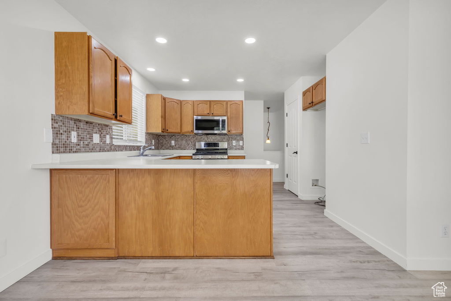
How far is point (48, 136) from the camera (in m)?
1.885
